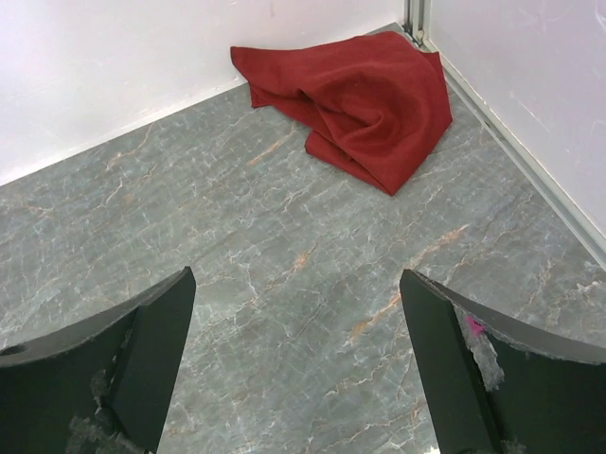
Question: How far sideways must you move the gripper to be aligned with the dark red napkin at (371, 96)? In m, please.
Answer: right: 0.091 meters

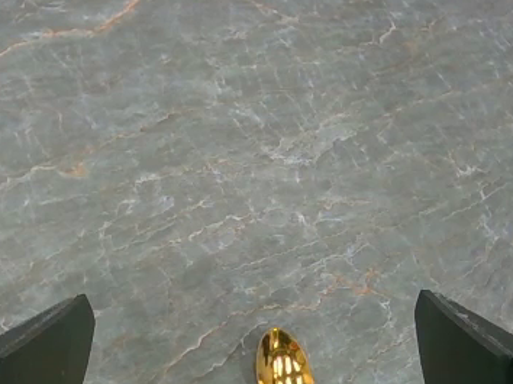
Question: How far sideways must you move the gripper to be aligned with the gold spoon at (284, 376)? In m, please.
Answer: right: 0.020 meters

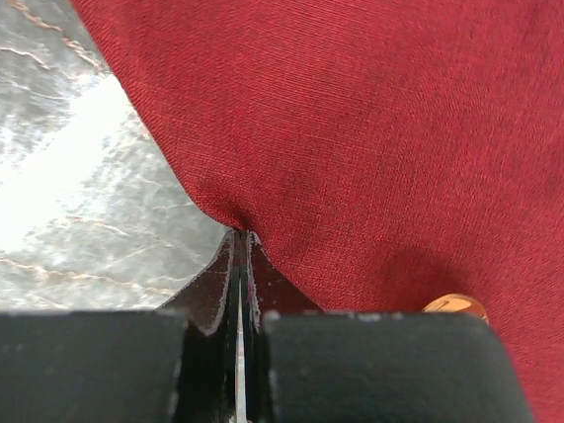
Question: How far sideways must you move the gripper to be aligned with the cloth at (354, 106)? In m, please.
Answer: right: 0.043 meters

